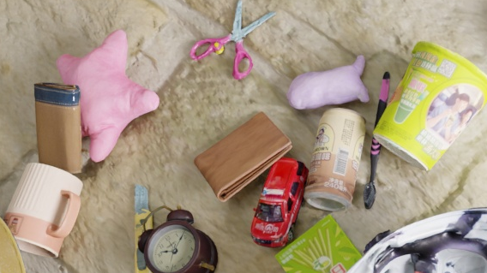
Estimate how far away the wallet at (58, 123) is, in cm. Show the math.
Edge pixels: (57, 83), (60, 169)
Physical size ≈ 11.5 cm
Size in the image = √((60 - 57)² + (169 - 83)²) = 86 px
Focal length ≈ 790 px
Distance = focal length × physical size / size in the image = 790 × 11.5 / 86 = 105.6 cm
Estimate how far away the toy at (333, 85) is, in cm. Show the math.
Edge pixels: (286, 97), (366, 87)
Physical size ≈ 10.2 cm
Size in the image = √((366 - 286)² + (97 - 87)²) = 81 px
Distance = focal length × physical size / size in the image = 790 × 10.2 / 81 = 99.5 cm
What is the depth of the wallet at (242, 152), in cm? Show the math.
Edge pixels: (207, 182), (281, 130)
Physical size ≈ 11.5 cm
Size in the image = √((281 - 207)² + (182 - 130)²) = 90 px
Distance = focal length × physical size / size in the image = 790 × 11.5 / 90 = 100.9 cm
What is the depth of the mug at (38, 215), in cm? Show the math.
Edge pixels: (61, 169), (24, 251)
Physical size ≈ 11.8 cm
Size in the image = √((61 - 24)² + (251 - 169)²) = 90 px
Distance = focal length × physical size / size in the image = 790 × 11.8 / 90 = 103.6 cm
